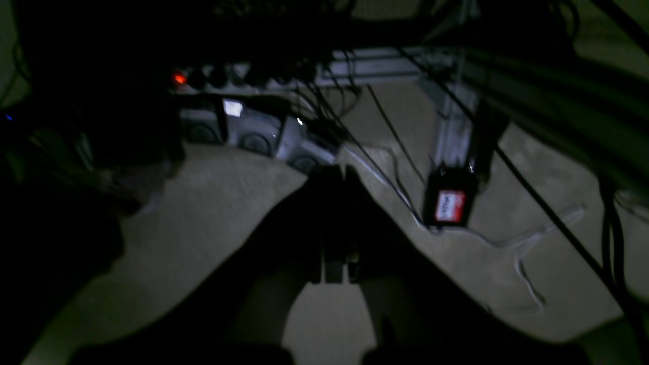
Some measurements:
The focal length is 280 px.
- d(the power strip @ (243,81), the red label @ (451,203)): 48.9 cm.
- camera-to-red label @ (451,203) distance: 60.3 cm.
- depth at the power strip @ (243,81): 49.5 cm.
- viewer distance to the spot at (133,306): 113.2 cm.
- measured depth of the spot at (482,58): 38.0 cm.
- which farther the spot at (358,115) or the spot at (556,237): The spot at (556,237).
